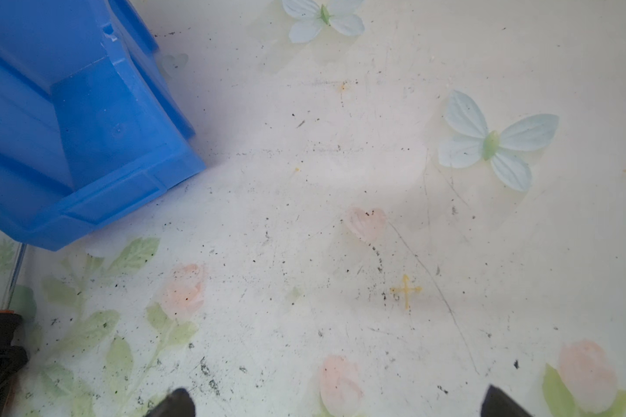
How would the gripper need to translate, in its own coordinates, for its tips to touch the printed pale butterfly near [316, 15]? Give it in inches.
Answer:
0.8 in to the left, 6.0 in up, 14.6 in forward
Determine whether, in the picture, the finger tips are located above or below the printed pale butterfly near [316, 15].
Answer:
below
